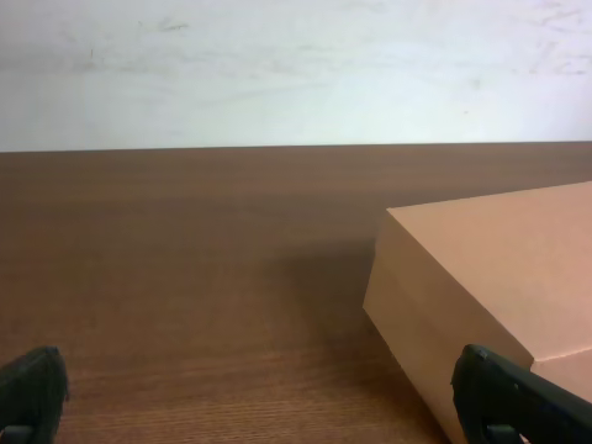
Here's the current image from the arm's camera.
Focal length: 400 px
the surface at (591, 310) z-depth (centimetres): 21.9
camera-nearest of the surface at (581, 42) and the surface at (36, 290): surface at (36, 290)
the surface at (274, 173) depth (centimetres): 54.9
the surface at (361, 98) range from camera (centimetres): 61.7
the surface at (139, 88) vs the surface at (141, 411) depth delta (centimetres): 29.7
